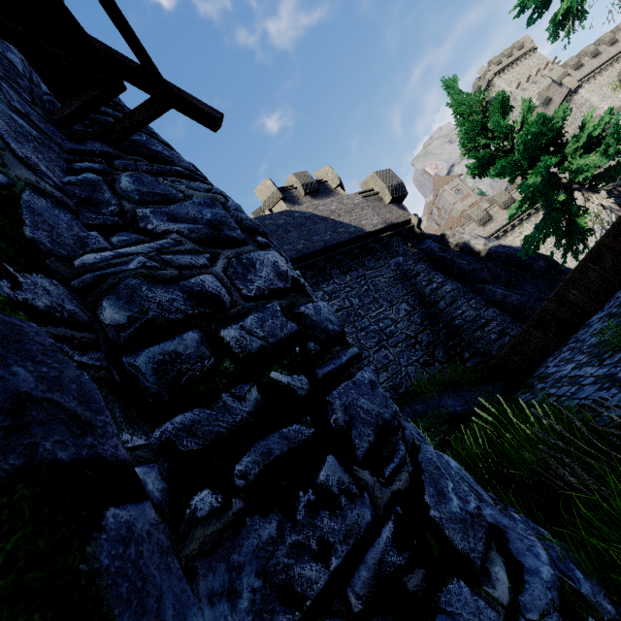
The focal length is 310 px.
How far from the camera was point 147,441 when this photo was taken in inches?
52.7

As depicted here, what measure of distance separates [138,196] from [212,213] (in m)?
0.61

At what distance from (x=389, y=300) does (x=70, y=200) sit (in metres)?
12.3

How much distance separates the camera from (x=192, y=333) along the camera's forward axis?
169 cm

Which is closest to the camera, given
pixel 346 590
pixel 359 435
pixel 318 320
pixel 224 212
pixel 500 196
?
pixel 346 590

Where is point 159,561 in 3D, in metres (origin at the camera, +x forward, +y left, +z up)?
(0.80, 0.39, -0.64)

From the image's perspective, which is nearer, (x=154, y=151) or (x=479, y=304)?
(x=154, y=151)

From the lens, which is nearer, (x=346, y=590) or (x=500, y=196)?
(x=346, y=590)

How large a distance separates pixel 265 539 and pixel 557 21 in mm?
26551

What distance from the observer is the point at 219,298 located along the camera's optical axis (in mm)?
1909

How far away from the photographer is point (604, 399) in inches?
189

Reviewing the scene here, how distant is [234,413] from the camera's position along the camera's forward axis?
61.5 inches

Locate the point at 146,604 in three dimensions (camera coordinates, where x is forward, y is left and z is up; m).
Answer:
(0.70, 0.37, -0.66)

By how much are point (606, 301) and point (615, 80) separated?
55.8m

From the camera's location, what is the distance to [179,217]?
232 centimetres

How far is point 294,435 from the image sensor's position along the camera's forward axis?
1629 millimetres

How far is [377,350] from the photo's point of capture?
11.8 metres

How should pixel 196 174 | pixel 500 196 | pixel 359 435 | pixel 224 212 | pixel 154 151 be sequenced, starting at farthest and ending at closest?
pixel 500 196 > pixel 196 174 > pixel 154 151 > pixel 224 212 > pixel 359 435

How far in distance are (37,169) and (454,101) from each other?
17.2 m

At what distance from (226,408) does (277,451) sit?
1.09 ft

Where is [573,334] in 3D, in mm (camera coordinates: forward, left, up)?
(9492, -8054, -727)

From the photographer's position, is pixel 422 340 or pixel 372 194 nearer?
pixel 422 340

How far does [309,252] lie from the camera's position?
12758 millimetres
